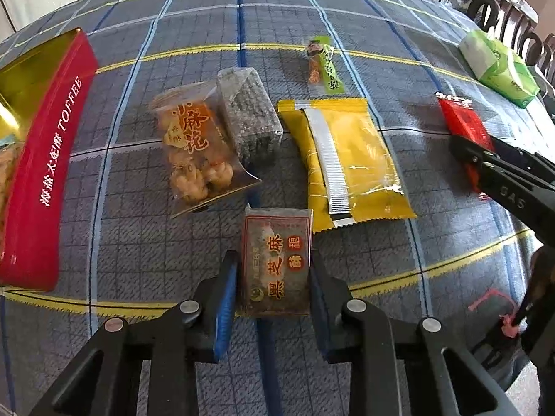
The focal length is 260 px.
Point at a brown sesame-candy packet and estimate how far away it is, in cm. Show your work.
Pixel: (276, 241)
Endpoints: (241, 261), (310, 264)
Span in pixels = √((310 − 241)² + (264 − 261)²) = 69 px
Real span ≈ 2.9 cm
Distance = focal length × real span ÷ span in pixels = 260 × 2.9 ÷ 69 = 10.9 cm
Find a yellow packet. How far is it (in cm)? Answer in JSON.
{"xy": [346, 160], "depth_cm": 14.5}
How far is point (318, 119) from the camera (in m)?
0.156
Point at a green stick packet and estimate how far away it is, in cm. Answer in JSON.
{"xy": [324, 66], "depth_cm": 19.0}
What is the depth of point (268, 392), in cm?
10.2
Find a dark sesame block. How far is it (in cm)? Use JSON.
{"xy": [250, 114], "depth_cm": 13.5}
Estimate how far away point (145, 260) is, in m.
0.129
